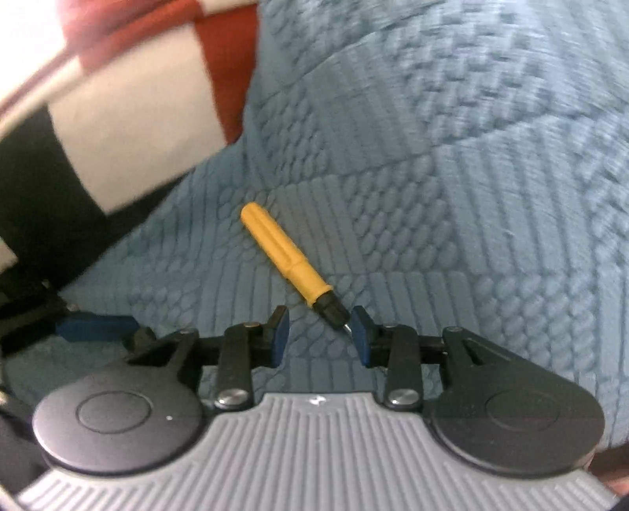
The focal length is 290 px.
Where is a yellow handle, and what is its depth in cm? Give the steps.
Position in the image: (280, 249)
Edge pixels: (272, 261), (293, 243)
Size in the image = √((293 - 272)² + (261 - 243)²) = 28 px
Real size ≈ 1.9 cm
Depth = focal length × real size / size in the image = 290 × 1.9 / 28 = 19.7 cm
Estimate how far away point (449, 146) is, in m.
0.111
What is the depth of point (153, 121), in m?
0.183
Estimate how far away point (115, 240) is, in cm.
21.2
